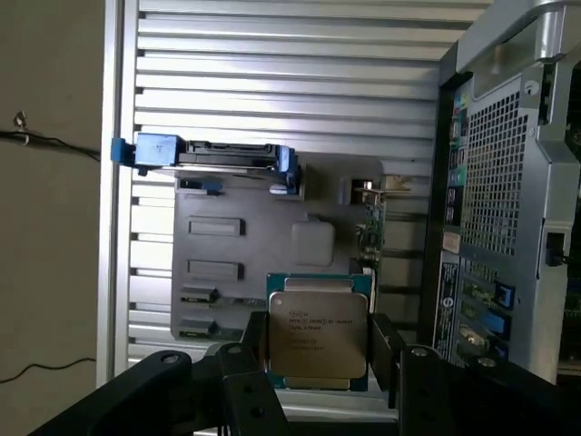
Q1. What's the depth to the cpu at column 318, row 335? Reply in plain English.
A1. The camera is separated from the cpu at column 318, row 335 by 135 mm.

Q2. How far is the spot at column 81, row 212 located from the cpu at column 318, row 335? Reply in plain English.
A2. The distance separating the spot at column 81, row 212 and the cpu at column 318, row 335 is roughly 1314 mm.

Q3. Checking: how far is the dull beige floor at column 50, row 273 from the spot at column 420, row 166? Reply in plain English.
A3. Measured point to point, the dull beige floor at column 50, row 273 and the spot at column 420, row 166 are 1338 mm apart.

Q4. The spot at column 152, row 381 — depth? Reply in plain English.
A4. The spot at column 152, row 381 appears at a camera distance of 86 mm.

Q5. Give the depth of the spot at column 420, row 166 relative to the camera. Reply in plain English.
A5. The distance from the camera to the spot at column 420, row 166 comes out to 371 mm.

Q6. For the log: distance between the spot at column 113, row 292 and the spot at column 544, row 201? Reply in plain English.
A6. The spot at column 113, row 292 and the spot at column 544, row 201 are 409 mm apart.

